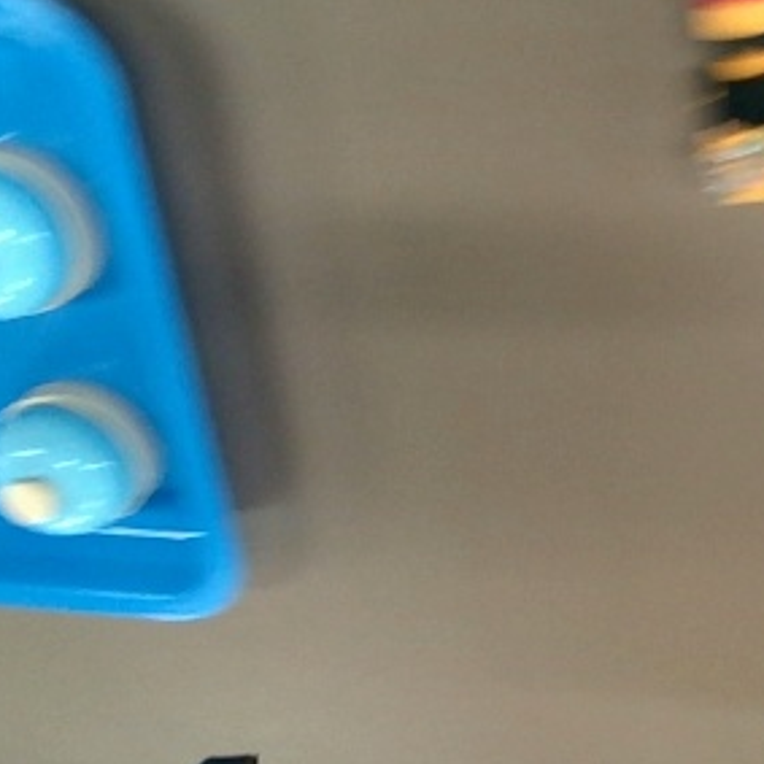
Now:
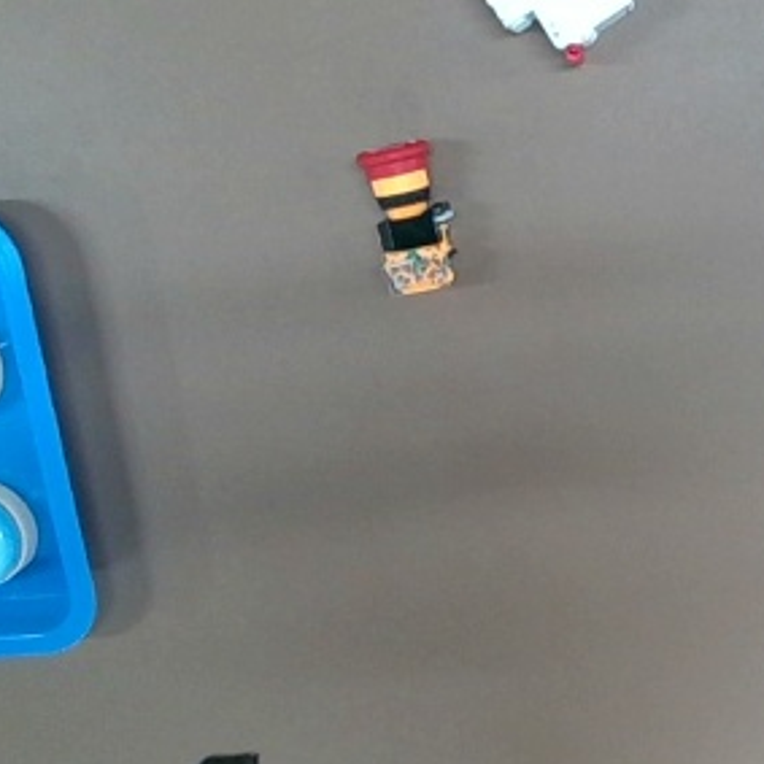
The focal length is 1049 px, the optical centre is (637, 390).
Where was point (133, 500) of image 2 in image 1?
[288, 430]
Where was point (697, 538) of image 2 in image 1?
out of view
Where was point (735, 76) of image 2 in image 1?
out of view
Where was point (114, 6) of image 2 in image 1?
out of view
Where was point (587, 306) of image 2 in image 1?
out of view
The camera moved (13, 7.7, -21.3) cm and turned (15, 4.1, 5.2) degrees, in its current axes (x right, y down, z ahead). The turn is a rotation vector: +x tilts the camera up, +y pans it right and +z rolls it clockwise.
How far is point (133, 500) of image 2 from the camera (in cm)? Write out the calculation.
Match in image 1: (288, 430)
Lens distortion: small
Without the rotation = (288, 430) rotated by (-15, -4.1, -5.2) degrees = (200, 758)
Parallax in y = 758 - 500 = 258 px
Pixels from centre = 758 - 390 = 368 px
Depth = (focal length × move down - pixels from centre × move ahead) / parallax = (1049 × 7.7 - 368 × (-21.3)) / 258 = (8077.3 - (-7838.4)) / 258 = 15915.7 / 258 = 61.7 cm
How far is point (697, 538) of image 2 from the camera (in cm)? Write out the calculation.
Match in image 1: out of view, so can't triangulate
Estimated depth ≈ 61.1 cm
